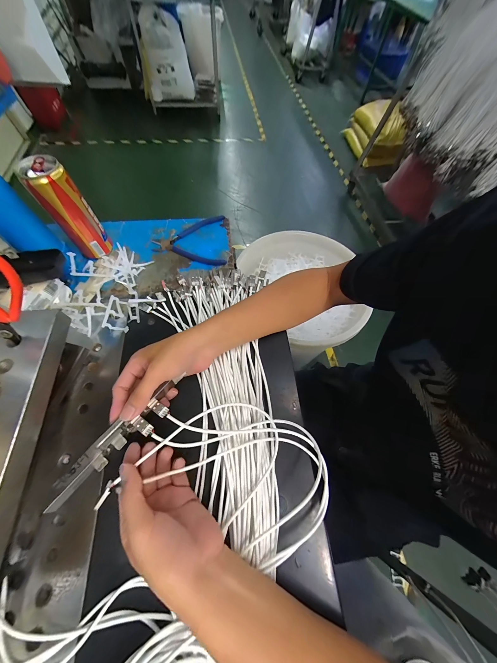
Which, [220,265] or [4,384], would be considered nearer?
[4,384]

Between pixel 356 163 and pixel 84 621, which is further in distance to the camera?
pixel 356 163

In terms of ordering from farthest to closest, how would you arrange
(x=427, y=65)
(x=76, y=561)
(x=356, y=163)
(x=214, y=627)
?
(x=356, y=163), (x=427, y=65), (x=76, y=561), (x=214, y=627)

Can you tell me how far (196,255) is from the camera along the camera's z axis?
0.424m

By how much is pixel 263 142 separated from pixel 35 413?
2712 mm

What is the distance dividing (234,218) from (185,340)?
1.743m

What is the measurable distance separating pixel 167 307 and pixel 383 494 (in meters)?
0.515

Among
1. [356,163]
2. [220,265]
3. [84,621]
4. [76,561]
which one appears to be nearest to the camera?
[84,621]

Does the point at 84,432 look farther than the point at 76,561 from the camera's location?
Yes

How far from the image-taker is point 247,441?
0.888ft

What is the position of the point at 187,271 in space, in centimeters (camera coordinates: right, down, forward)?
(-11.4, -11.2, 41.4)

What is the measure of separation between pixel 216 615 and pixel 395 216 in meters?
2.086

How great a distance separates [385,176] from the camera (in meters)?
1.830

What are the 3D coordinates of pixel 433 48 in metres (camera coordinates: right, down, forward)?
(0.963, -1.474, 1.153)

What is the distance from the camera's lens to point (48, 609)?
0.721 feet

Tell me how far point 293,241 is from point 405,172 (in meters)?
1.121

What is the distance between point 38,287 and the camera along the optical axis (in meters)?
0.337

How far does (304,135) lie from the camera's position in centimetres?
216.4

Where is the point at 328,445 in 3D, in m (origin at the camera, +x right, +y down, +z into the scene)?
(0.170, 0.242, 0.468)

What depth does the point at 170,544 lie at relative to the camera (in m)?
0.186

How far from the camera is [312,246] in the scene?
36.39 inches

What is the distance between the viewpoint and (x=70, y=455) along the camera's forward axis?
0.925ft
